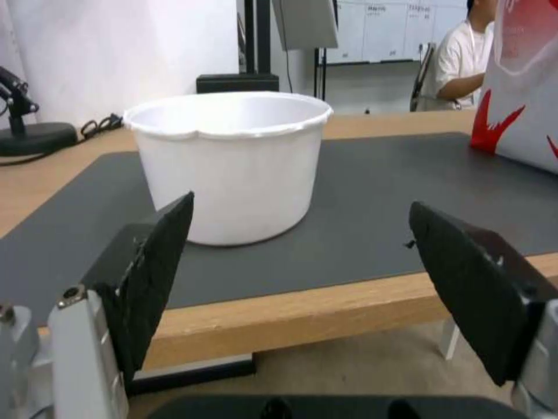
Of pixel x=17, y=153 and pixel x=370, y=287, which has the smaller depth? Pixel x=370, y=287.
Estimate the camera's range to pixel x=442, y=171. 0.454 meters.
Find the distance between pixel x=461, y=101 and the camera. 1.906 meters.
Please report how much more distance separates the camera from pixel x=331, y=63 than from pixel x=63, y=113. 2.072 meters.
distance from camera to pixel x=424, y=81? 2.203 meters.
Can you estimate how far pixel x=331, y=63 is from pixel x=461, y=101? 1.278 meters.
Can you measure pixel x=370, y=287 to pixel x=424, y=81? 2.369 meters.
